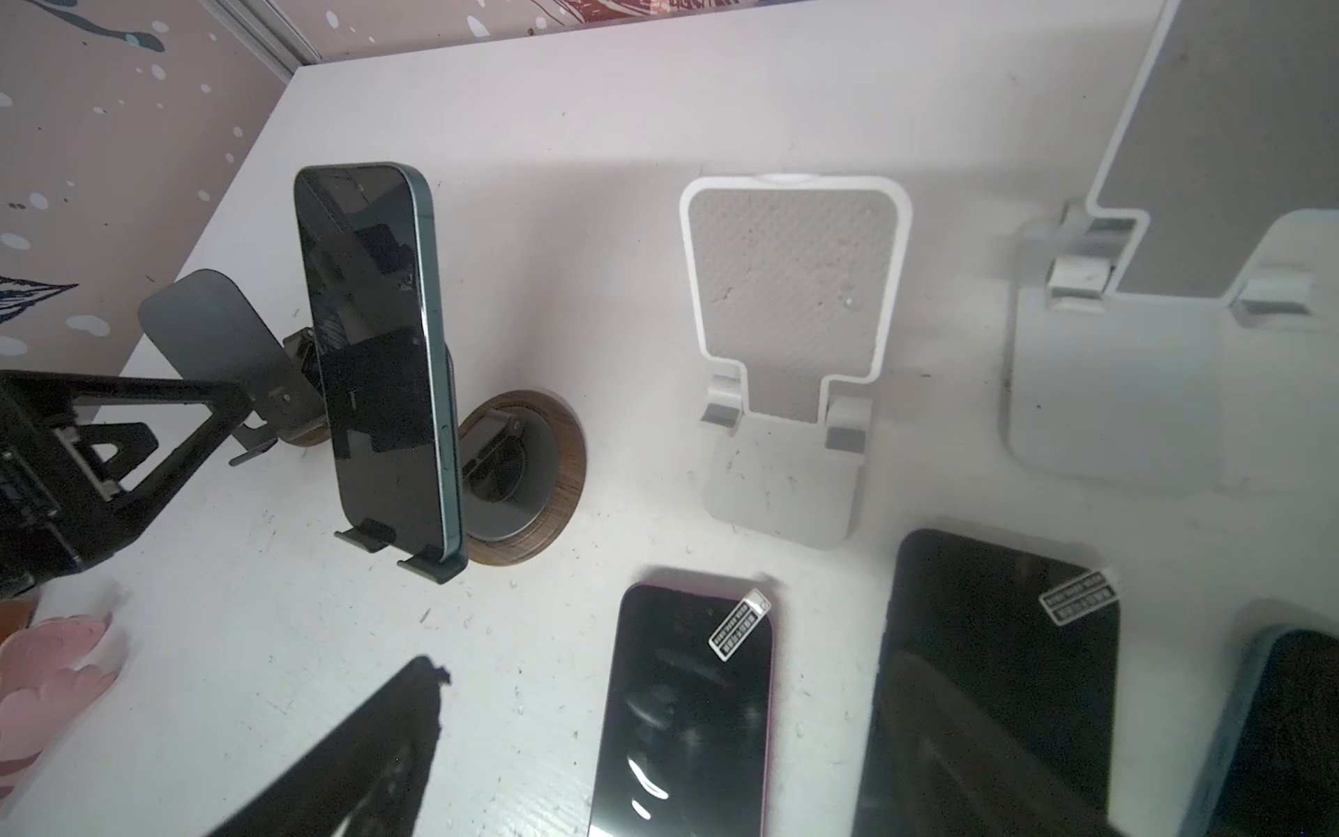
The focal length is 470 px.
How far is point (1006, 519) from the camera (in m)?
0.191
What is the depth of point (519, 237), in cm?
33.0
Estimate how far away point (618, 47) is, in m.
0.362
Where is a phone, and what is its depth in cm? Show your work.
Location: (681, 768)
Endpoints: (605, 709), (768, 720)
Apparent size = sqrt((768 - 605)^2 + (720 - 709)^2) = 163 px
True size: about 7.1 cm
Distance from the camera = focal length * true size / apparent size = 470 * 7.1 / 163 = 20.5 cm
